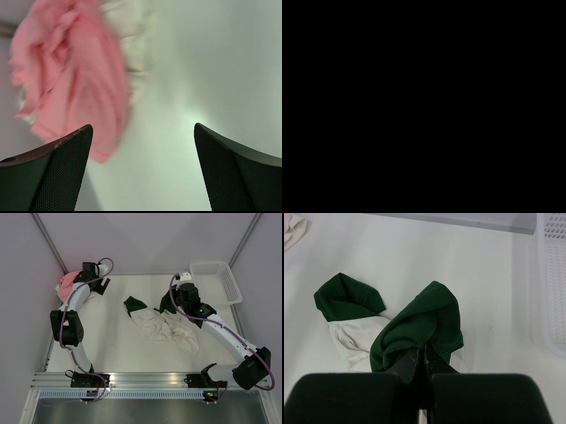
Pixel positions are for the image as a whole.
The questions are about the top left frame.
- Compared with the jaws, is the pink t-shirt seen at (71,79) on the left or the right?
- left
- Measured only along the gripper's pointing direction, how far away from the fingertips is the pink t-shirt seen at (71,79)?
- Still 12.7 cm.
